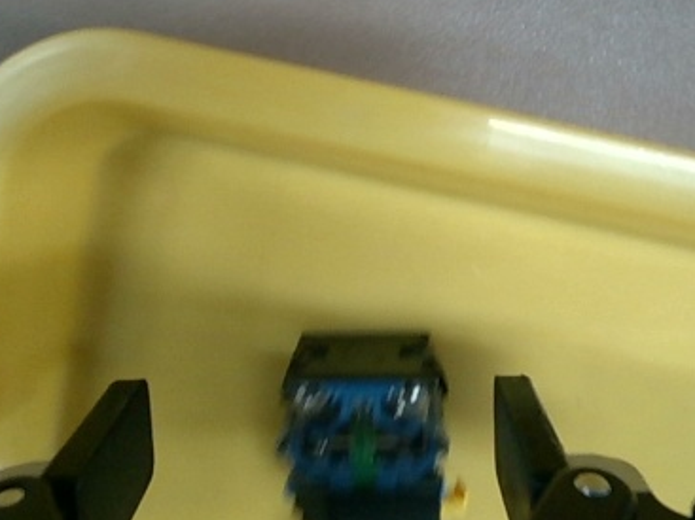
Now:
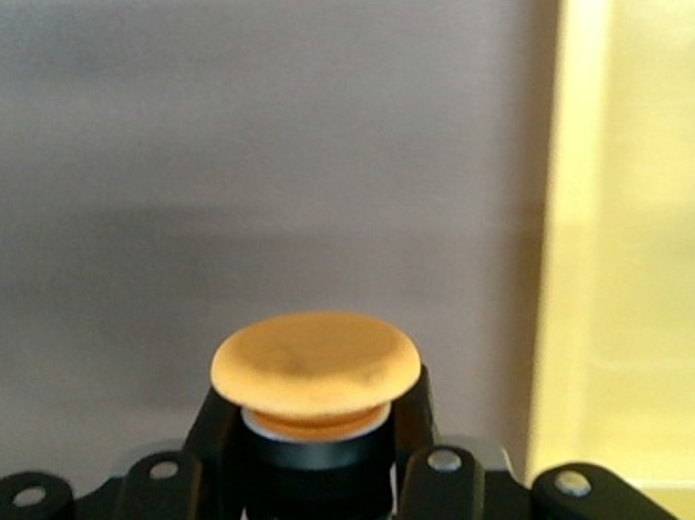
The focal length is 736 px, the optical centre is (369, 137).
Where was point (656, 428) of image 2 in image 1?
out of view
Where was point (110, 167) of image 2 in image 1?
out of view
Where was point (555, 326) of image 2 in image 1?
out of view
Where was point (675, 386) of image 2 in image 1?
out of view
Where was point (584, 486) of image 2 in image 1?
on the gripper
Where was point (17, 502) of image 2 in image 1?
on the gripper
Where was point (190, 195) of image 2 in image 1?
out of view
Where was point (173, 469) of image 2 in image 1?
on the gripper
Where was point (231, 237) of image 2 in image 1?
out of view
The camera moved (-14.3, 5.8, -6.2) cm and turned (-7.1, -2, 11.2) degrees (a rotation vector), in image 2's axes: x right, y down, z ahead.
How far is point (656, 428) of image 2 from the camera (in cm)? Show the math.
Match in image 1: out of view, so can't triangulate
Estimated depth ≈ 28.2 cm
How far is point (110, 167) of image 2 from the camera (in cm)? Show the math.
Match in image 1: out of view, so can't triangulate
Estimated depth ≈ 26.3 cm
